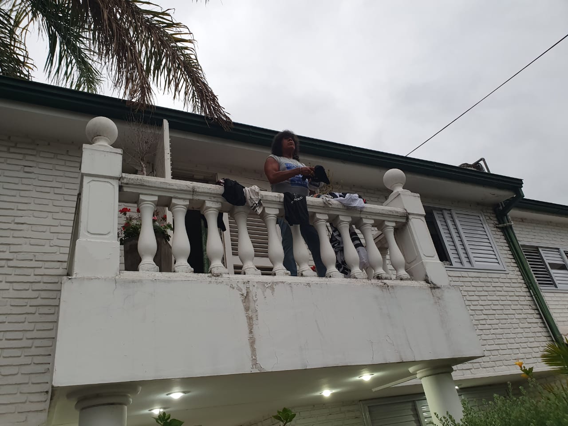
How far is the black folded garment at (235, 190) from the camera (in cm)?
332.4
